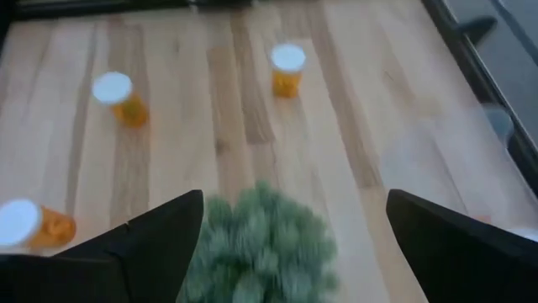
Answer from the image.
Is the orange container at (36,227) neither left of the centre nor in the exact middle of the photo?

no

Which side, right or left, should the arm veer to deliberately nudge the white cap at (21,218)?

left

